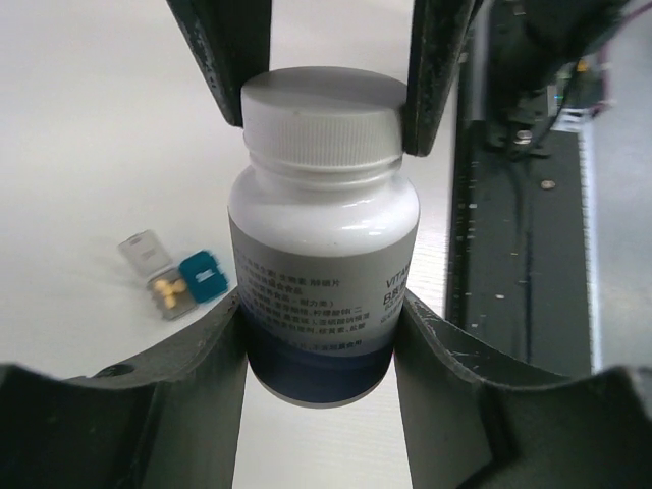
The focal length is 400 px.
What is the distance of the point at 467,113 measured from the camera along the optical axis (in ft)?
1.39

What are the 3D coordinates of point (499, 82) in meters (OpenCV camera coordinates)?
(0.183, -0.178, 0.423)

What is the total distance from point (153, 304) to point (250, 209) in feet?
0.92

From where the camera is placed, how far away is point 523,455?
0.168 feet

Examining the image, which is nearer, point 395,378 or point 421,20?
point 421,20

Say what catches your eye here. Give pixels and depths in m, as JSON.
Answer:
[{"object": "containers", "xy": [181, 277], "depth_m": 0.334}, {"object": "white pill bottle", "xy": [324, 234], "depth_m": 0.088}]

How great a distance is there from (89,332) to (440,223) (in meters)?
0.32

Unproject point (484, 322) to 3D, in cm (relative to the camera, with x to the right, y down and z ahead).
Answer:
(14.0, 6.7, 35.8)

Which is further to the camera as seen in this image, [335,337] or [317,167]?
[335,337]

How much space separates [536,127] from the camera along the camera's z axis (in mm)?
412

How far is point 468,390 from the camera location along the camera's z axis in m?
0.06

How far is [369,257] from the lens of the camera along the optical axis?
0.09 m

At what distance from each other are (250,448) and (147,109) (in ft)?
1.06

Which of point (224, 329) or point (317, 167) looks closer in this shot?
point (317, 167)

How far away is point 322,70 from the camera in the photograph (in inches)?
3.93

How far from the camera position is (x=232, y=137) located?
1.266ft

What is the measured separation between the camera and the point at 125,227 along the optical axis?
0.35 metres

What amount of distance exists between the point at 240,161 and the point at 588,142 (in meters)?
0.36
